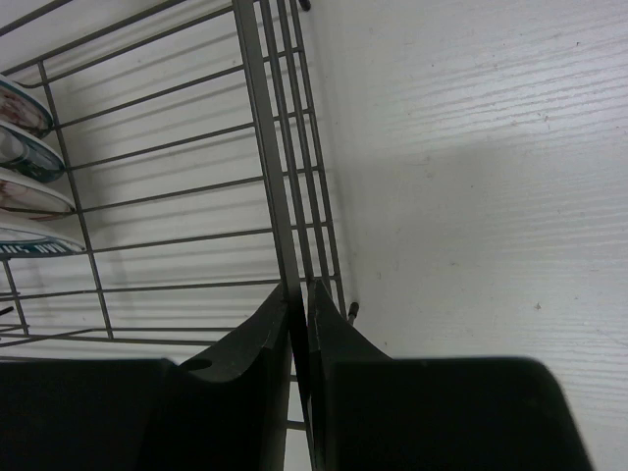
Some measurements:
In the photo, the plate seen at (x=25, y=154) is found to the left of the gripper.
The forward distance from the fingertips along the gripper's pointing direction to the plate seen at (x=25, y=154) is 0.108m.
